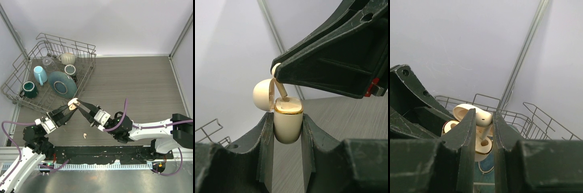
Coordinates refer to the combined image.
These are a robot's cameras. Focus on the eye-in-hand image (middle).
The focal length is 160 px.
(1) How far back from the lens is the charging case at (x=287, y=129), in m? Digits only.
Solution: 0.115
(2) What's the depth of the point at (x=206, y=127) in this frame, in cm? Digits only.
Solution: 67.8
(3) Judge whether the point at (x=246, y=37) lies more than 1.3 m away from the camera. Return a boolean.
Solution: false
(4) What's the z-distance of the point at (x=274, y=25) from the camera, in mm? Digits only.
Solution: 980
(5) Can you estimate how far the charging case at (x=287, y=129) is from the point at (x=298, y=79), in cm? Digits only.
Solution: 4.1
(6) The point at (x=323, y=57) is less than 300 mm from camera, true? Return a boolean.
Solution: true
